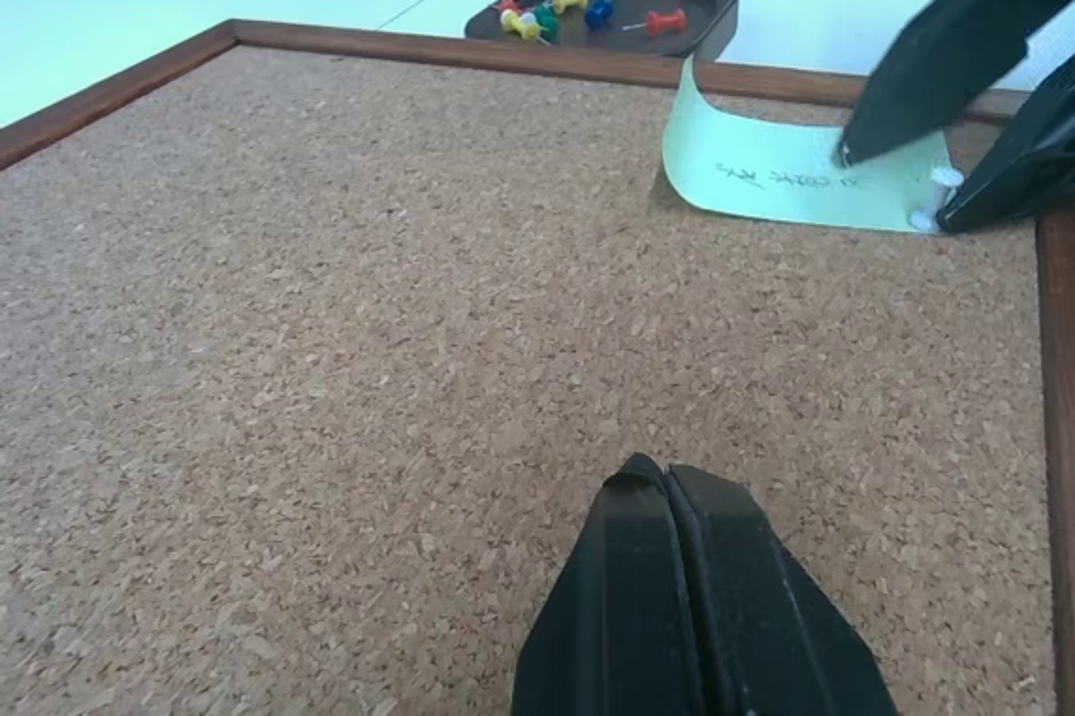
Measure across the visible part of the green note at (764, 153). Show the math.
Real size ≈ 6.5 cm
Opposite edges: (669, 124), (930, 203)
Apparent size = sqrt((930 - 669)^2 + (203 - 124)^2) = 273 px
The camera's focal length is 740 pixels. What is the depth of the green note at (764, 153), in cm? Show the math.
Distance = focal length * real size / apparent size = 740 * 6.5 / 273 = 17.6 cm
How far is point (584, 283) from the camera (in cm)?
14.9
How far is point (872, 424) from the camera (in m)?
0.119
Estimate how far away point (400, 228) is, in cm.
16.7
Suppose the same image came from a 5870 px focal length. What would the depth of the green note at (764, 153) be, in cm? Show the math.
Distance = focal length * real size / apparent size = 5870 * 6.5 / 273 = 139.8 cm
